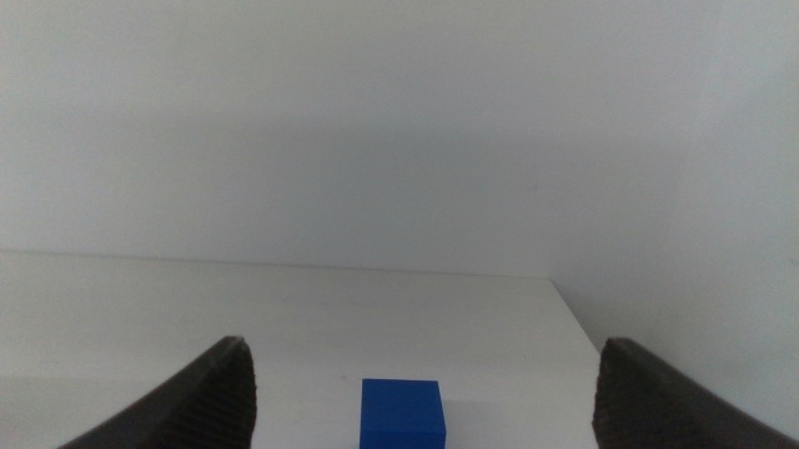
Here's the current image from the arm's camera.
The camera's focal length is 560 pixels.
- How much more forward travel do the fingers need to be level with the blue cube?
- 18.9 cm
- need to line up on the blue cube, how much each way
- Left by 0.6 cm and down by 15.5 cm
